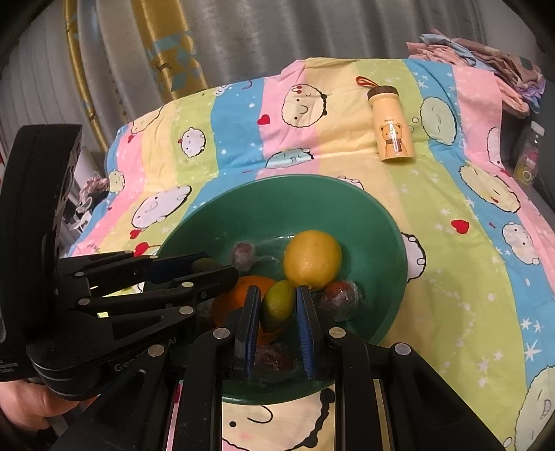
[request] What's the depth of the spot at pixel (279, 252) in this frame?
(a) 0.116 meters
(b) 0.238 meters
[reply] (b)
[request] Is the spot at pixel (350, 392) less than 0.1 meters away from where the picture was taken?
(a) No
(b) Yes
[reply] (b)
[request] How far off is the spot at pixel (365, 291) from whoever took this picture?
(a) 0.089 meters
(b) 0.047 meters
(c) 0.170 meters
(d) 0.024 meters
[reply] (c)
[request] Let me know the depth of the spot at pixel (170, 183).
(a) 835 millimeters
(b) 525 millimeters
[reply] (b)
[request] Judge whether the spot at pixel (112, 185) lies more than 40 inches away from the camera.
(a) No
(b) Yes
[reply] (a)
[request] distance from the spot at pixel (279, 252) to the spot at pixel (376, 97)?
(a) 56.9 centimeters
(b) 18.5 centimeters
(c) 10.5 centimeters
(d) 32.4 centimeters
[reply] (d)
